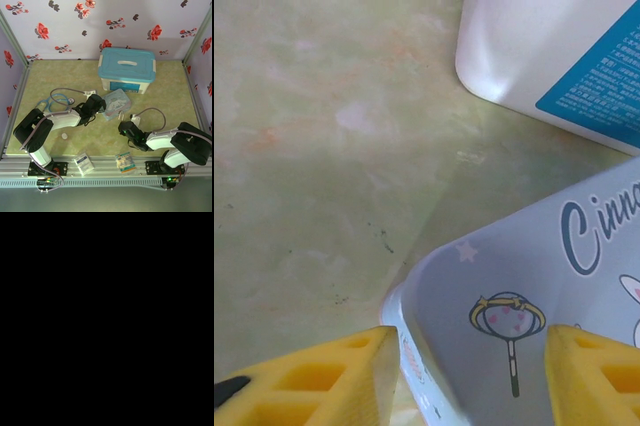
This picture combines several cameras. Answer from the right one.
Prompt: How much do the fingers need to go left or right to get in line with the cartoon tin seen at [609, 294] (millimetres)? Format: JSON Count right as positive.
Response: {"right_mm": 42}

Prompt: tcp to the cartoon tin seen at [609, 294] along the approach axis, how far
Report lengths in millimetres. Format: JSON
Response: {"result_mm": 12}

